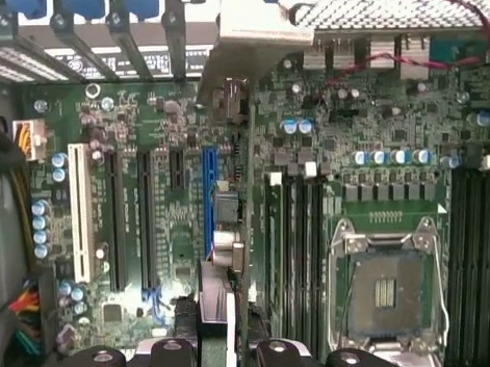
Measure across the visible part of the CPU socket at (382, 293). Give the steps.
Real span ≈ 8.0 cm
Edges: (327, 293), (442, 293)
Span in pixels = 442 - 327 = 115 px
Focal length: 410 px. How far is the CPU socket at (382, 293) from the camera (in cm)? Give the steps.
Distance = focal length * real span / span in pixels = 410 * 8.0 / 115 = 28.5 cm
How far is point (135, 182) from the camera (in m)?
0.263
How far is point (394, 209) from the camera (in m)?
0.269
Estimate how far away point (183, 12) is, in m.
0.149
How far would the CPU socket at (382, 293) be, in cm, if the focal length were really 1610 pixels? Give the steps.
Distance = focal length * real span / span in pixels = 1610 * 8.0 / 115 = 112.0 cm
